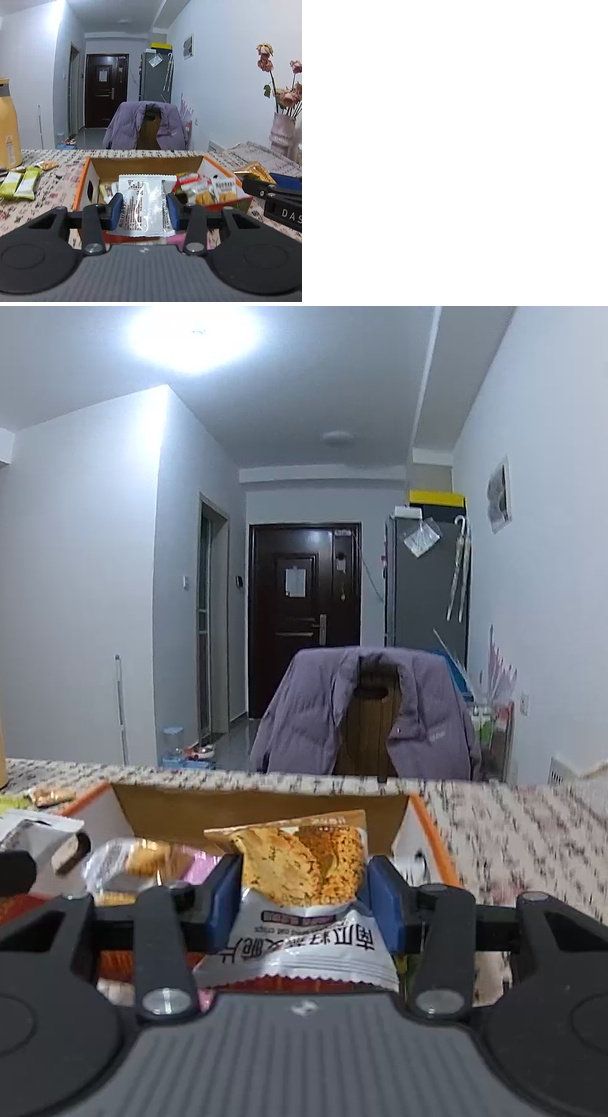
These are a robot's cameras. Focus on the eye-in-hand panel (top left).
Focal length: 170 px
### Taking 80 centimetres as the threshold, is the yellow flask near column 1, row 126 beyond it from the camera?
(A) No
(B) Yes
A

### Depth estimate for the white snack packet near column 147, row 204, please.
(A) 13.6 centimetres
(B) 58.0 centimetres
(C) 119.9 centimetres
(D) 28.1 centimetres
A

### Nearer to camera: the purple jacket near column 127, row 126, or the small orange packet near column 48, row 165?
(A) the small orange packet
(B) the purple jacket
A

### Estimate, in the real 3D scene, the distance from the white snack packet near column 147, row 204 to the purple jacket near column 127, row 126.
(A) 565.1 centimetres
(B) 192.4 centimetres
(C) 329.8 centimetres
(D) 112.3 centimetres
D

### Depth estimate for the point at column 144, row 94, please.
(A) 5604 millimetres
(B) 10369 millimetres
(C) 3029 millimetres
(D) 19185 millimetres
C

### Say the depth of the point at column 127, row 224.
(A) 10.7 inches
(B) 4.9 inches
B

